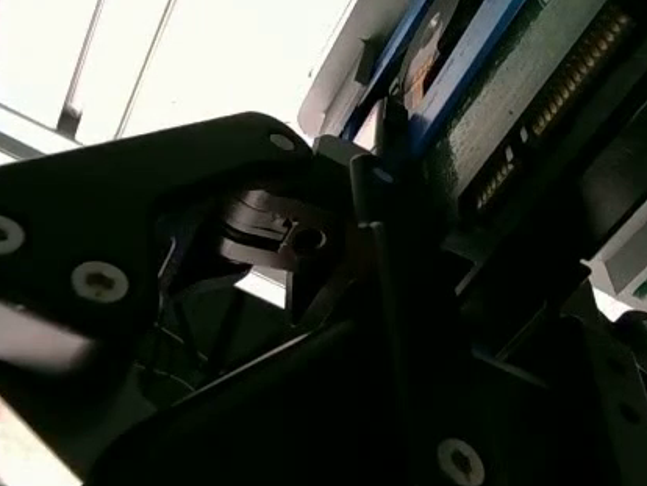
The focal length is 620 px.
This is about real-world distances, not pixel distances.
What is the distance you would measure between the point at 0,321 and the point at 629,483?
2.93 inches

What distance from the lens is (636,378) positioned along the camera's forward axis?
9.3 cm

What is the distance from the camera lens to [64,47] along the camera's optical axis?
0.254 m

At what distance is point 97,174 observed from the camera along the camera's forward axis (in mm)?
88

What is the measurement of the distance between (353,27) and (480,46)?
0.115m

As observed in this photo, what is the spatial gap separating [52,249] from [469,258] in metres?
0.060

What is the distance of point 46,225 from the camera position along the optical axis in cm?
7.7

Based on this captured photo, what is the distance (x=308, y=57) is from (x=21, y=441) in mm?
195

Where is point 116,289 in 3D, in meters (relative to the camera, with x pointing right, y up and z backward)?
(-0.023, -0.005, -0.073)

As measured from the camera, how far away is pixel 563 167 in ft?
0.279

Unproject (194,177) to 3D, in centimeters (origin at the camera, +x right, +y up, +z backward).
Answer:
(-1.9, 1.0, -9.4)

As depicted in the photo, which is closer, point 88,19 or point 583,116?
point 583,116

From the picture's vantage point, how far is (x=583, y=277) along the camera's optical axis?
95 millimetres

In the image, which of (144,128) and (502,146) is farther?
(144,128)

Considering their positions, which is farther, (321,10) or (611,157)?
(321,10)

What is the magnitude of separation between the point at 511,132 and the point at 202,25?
0.176 m

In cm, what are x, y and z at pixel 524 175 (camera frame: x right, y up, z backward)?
(3.1, 1.0, -9.2)

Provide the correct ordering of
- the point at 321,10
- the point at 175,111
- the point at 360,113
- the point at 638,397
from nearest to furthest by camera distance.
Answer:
the point at 638,397, the point at 360,113, the point at 321,10, the point at 175,111

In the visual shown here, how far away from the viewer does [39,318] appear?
0.068 meters

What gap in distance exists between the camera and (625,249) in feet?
0.833

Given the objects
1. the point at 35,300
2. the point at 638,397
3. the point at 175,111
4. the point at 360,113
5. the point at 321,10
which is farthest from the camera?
the point at 175,111

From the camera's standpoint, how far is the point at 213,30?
9.43 inches

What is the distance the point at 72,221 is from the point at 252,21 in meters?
0.176
